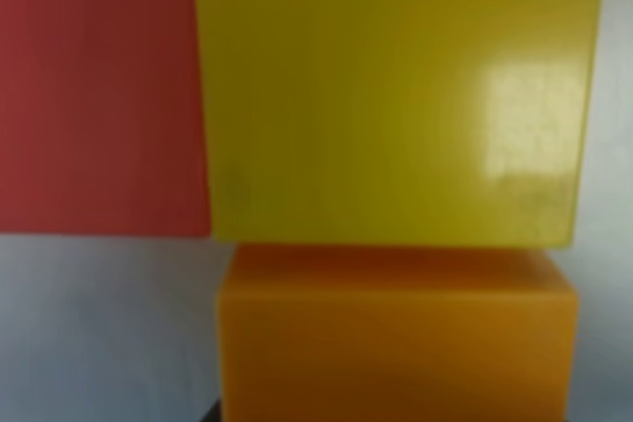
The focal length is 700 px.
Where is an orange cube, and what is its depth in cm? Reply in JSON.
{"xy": [396, 378], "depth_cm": 8.1}
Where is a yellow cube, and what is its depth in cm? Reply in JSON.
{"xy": [394, 102], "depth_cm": 7.2}
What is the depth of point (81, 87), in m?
0.077
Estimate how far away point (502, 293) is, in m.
0.078
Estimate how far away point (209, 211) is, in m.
0.079
